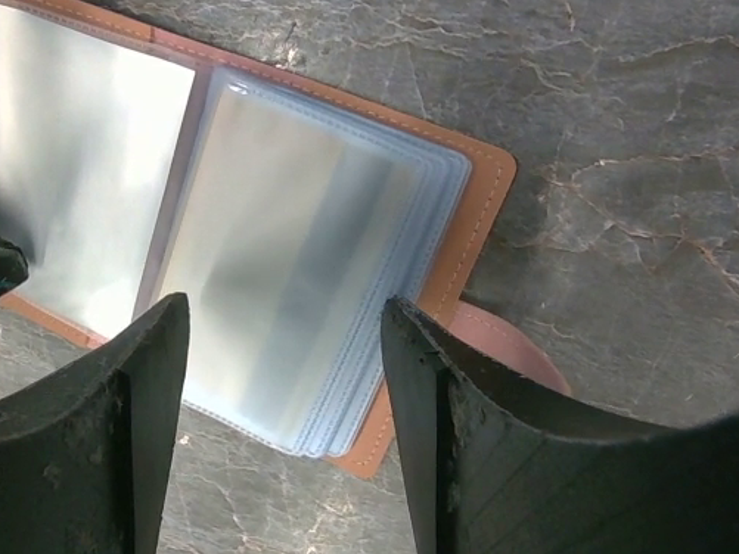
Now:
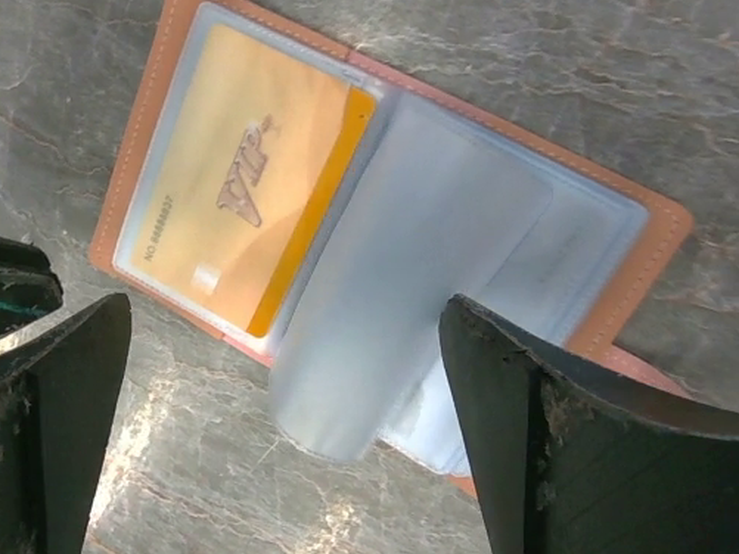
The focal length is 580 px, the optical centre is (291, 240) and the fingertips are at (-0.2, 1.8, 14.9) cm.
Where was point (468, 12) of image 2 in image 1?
out of view
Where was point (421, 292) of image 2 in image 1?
[275, 272]
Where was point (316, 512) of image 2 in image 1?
[222, 512]
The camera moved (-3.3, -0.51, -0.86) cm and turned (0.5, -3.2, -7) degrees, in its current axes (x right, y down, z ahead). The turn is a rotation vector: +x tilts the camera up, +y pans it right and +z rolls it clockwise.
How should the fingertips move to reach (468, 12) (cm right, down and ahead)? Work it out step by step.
In image 1: out of view, so can't triangulate
Depth by eye ≈ 15.6 cm
Right of the camera = (x - centre x) * depth / focal length = (468 - 291) * 15.6 / 580 = 4.8 cm
Down from the camera = (y - centre y) * depth / focal length = (12 - 240) * 15.6 / 580 = -6.1 cm
From the fingertips = (right, down, depth) - fingertips = (4.8, -6.1, 15.6) - (-0.2, 1.8, 14.9) = (5.0, -7.9, 0.7) cm
Between the fingers? no
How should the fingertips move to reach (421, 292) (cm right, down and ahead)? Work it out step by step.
In image 1: (275, 272)
Lens distortion: small
With the camera's turn undone = (275, 272) rotated by (-0.5, 3.2, 7) degrees = (303, 277)
Shift in x = 303 - 421 = -118 px
Pixels from centre = 303 - 291 = 12 px
Depth = (focal length * move right - pixels from centre * move ahead) / shift = (580 * (-3.3) - 12 * (-0.86)) / (-118) = (-1914 - (-10.32)) / (-118) = -1903.68 / (-118) = 16.1 cm
Right of the camera = (x - centre x) * depth / focal length = (421 - 291) * 16.1 / 580 = 3.6 cm
Down from the camera = (y - centre y) * depth / focal length = (292 - 240) * 16.1 / 580 = 1.4 cm
From the fingertips = (right, down, depth) - fingertips = (3.6, 1.4, 16.1) - (-0.2, 1.8, 14.9) = (3.8, -0.4, 1.2) cm
Between the fingers? maybe
